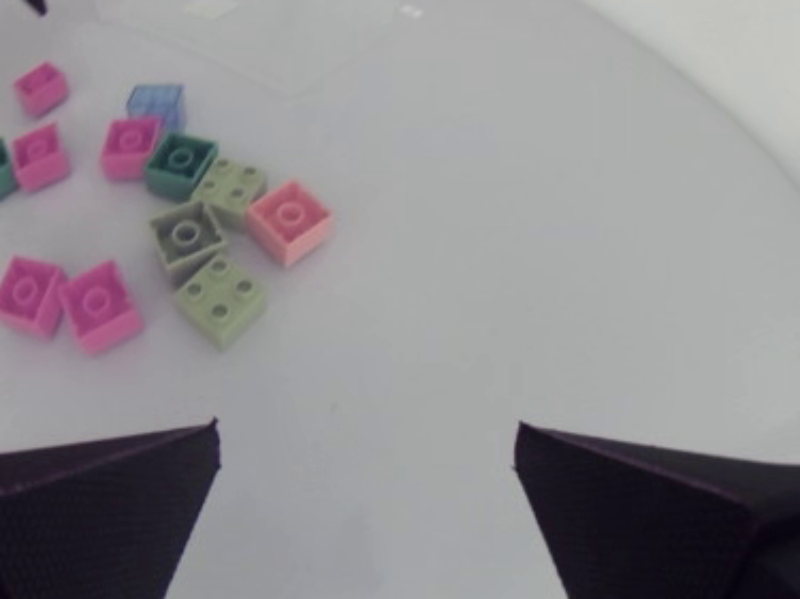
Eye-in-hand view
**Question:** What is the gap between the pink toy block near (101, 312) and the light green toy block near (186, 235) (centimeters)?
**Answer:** 2 cm.

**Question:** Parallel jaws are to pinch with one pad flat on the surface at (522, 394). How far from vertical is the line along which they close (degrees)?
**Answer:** 0 degrees.

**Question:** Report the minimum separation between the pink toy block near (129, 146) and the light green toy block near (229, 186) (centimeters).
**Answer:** 4 cm.

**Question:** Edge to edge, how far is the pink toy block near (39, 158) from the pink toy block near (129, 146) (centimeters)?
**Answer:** 2 cm.

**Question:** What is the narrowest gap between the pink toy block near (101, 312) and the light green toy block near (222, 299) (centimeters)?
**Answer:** 2 cm.

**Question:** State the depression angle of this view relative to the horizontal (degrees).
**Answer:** 59 degrees.

